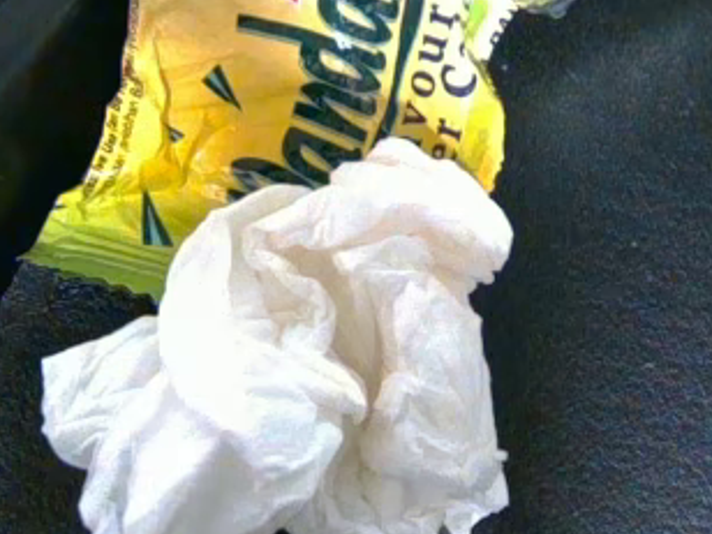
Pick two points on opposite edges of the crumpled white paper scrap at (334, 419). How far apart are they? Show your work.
True size: about 5.1 cm
Endpoints: (44, 417), (493, 421)
Size in pixels = sqrt((493 - 44)^2 + (421 - 417)^2) = 449 px
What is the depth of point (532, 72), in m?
0.12
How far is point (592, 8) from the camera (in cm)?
12.0
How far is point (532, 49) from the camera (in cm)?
11.7
